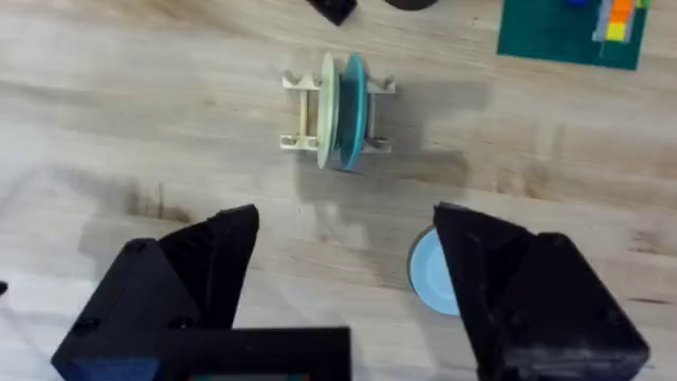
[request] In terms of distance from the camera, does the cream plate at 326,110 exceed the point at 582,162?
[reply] no
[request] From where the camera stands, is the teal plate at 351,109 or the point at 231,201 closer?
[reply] Looks like the teal plate at 351,109.
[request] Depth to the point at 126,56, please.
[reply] Its depth is about 44.4 cm.
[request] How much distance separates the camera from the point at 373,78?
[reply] I'd say 44.2 cm.
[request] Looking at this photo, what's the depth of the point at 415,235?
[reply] 46.5 cm from the camera.
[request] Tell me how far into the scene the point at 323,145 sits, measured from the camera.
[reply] Estimated at 36.7 cm.
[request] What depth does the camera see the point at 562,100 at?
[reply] The camera is 44.6 cm from the point at 562,100.
